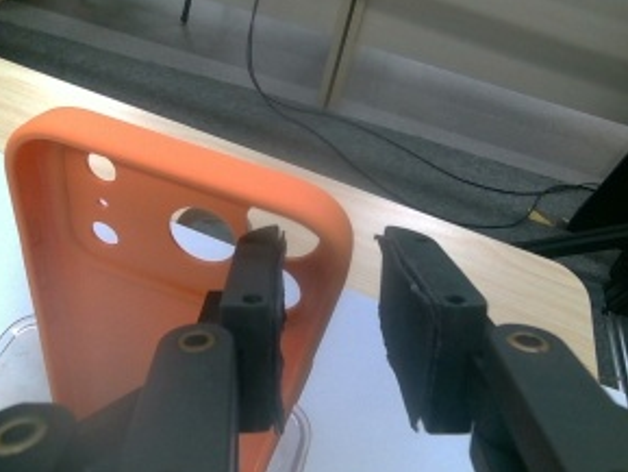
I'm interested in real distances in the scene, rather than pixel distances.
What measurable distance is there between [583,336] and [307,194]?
0.986 ft

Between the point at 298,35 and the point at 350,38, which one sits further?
the point at 298,35

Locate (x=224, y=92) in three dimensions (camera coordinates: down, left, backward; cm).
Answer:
(-46.6, 29.1, -152.0)

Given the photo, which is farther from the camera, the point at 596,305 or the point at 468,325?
the point at 596,305

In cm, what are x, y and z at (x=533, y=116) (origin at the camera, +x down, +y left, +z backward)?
(-42.2, -77.3, -170.3)

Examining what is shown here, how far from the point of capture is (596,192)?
45.15 inches

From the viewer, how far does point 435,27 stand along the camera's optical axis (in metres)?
1.238

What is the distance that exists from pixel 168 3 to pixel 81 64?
50.4 cm

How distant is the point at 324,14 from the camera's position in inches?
50.15

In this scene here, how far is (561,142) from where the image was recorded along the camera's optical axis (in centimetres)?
168.2

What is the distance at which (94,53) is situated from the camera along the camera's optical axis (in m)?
1.503

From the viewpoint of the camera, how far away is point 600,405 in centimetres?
5.7

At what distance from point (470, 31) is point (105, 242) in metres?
1.318

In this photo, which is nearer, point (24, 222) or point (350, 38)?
point (24, 222)

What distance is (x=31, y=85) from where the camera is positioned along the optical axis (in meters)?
0.352

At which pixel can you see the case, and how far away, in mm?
(124,292), 107 mm

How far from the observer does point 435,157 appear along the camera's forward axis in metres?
1.546
